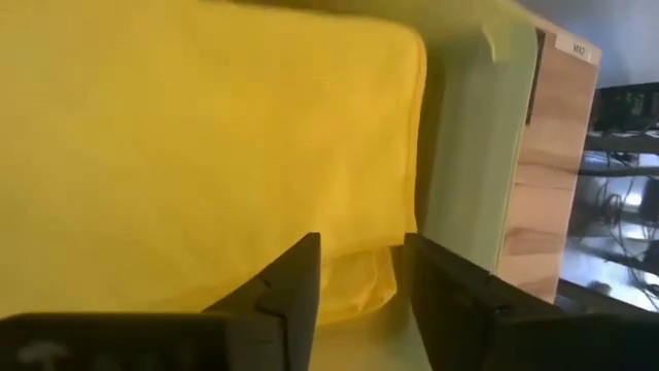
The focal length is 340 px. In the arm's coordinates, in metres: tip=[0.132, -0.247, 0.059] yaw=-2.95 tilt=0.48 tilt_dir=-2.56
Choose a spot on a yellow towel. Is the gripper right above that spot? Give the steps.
Yellow towel: at (206, 155)
Spot straight below the gripper: (299, 206)
Error right in the picture ≈ -0.041 m
Error up in the picture ≈ 0.026 m
Picture right, in the arm's axes = (cos(yaw), sin(yaw)) = (cos(-2.95), sin(-2.95)) = (-0.982, -0.190)
Picture up, in the arm's axes = (-sin(yaw), cos(yaw)) = (0.190, -0.982)
Move = error right × picture right + error up × picture up = -0.041 × (-0.982, -0.190) + 0.026 × (0.190, -0.982) = (0.045, -0.018) m
Target = tip + move = (0.132, -0.247) + (0.045, -0.018) = (0.177, -0.265) m
Length of the move = √(0.045² + (-0.018)²) = 0.048 m
Lined up (within 0.02 m)? 0.048 ≥ 0.02, so no
